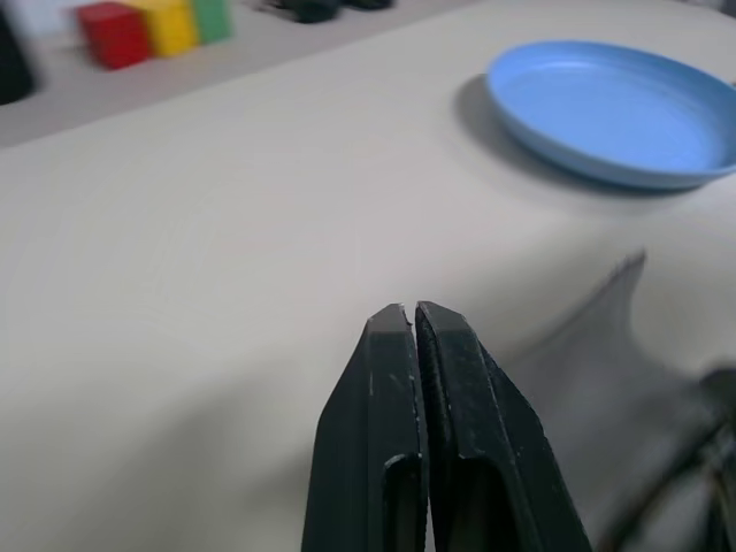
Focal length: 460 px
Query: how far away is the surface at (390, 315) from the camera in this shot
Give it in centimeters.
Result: approx. 8.7 centimeters
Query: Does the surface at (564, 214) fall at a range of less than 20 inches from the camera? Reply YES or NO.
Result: YES
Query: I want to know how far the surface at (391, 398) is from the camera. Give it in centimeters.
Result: approx. 6.6 centimeters
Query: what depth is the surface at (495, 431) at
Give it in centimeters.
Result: approx. 6.1 centimeters
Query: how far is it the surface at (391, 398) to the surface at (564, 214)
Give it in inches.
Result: approx. 9.2 inches
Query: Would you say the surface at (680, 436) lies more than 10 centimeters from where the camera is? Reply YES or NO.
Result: YES
